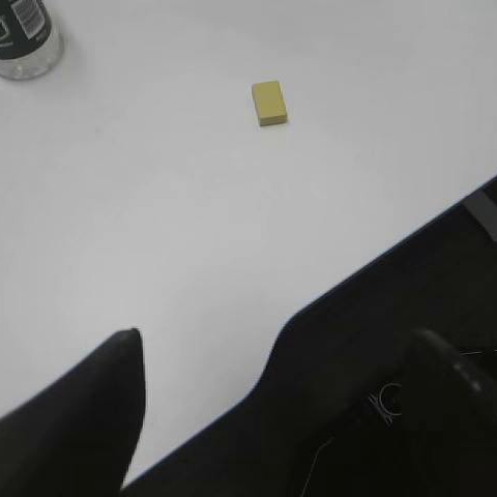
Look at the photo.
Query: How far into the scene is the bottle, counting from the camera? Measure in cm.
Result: About 35.8 cm
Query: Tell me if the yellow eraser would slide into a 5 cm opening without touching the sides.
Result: Yes
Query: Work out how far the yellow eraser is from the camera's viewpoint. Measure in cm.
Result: About 37.8 cm
